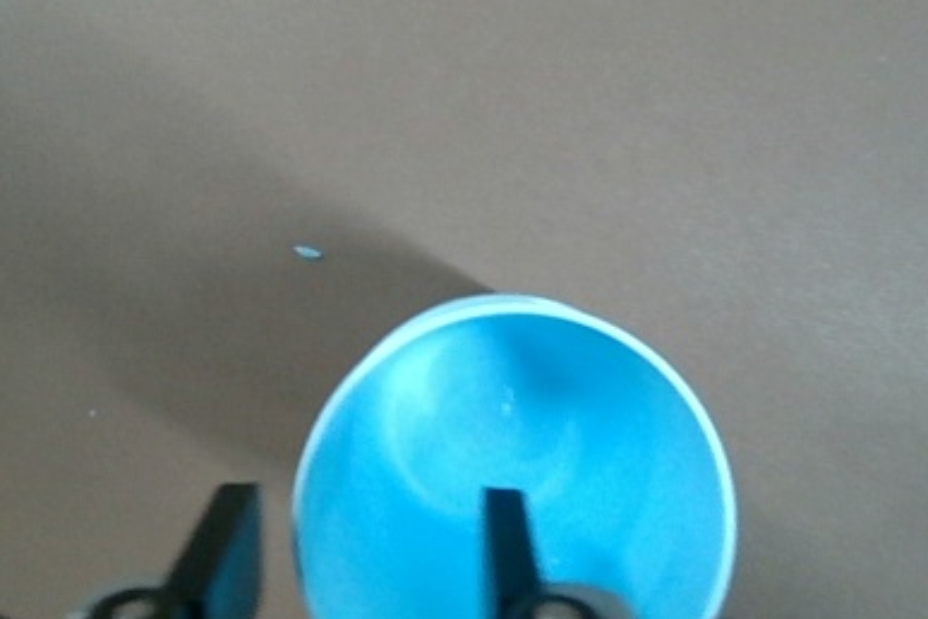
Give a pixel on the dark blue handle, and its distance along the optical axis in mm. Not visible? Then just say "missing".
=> missing
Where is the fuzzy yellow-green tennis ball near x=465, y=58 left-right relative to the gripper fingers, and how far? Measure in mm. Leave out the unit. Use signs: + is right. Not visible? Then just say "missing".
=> missing
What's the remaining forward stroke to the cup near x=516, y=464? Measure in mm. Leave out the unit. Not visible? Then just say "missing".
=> 96
